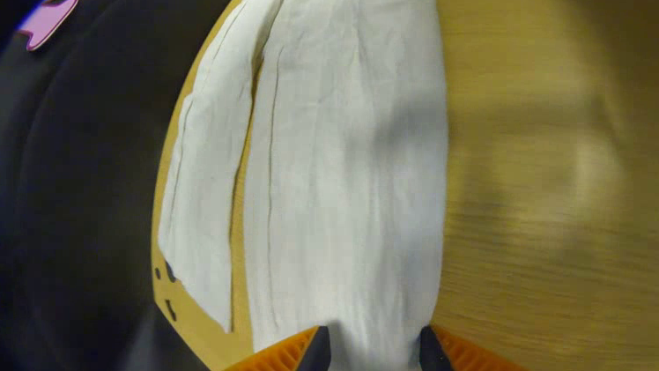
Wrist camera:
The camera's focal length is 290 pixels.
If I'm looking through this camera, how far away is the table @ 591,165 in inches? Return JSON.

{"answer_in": 3.1}

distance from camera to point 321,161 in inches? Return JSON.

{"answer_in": 7.0}

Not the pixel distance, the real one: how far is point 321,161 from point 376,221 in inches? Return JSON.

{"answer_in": 2.3}

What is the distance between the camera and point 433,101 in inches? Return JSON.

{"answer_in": 5.2}

